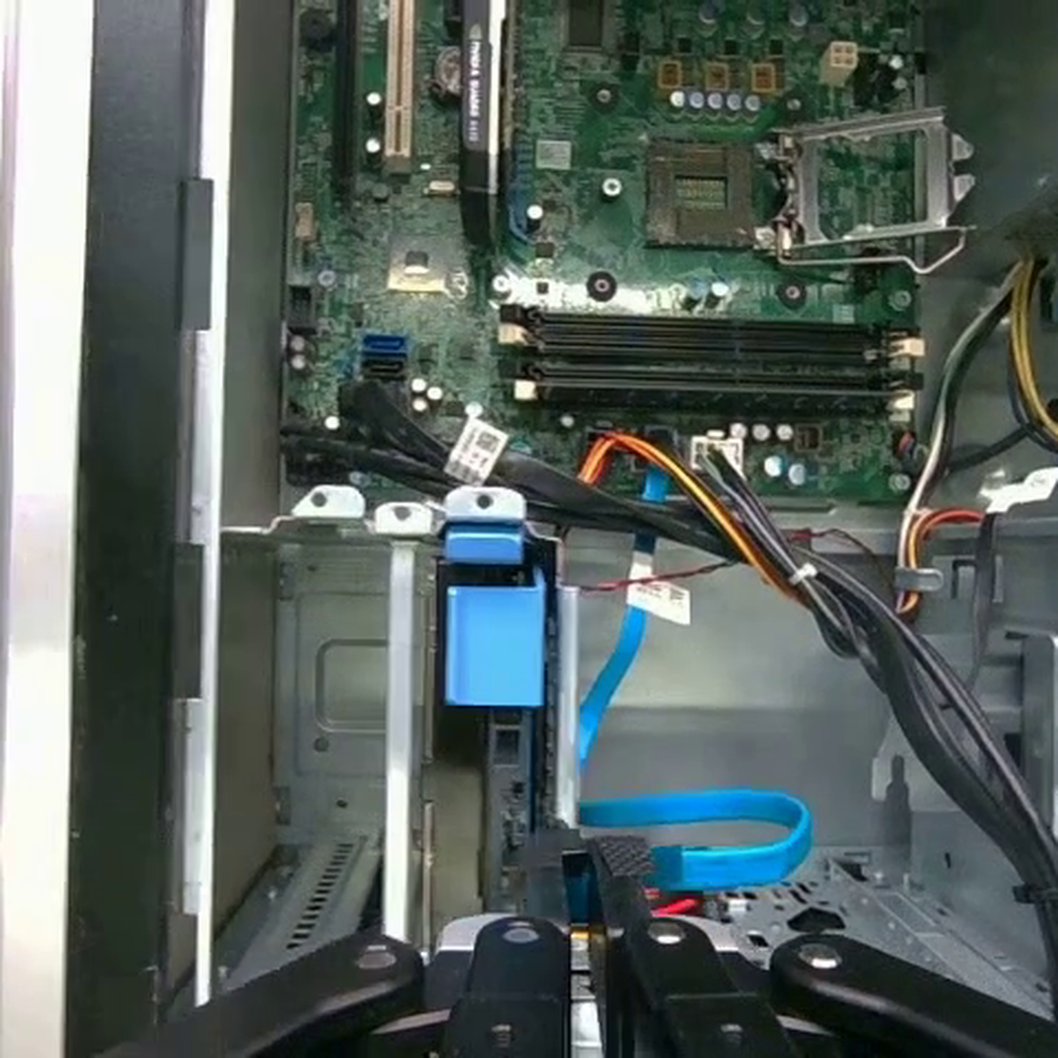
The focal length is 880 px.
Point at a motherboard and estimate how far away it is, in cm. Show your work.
Location: (538, 186)
Opposite edges: (290, 248), (885, 252)
Apparent size = √((885 − 290)² + (252 − 248)²) = 595 px
Real size ≈ 22.7 cm
Depth = focal length × real size ÷ apparent size = 880 × 22.7 ÷ 595 = 33.6 cm
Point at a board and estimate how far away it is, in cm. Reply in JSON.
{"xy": [594, 109], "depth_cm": 33.8}
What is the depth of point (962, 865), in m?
0.311
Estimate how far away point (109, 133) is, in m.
0.174
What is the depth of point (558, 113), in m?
0.338
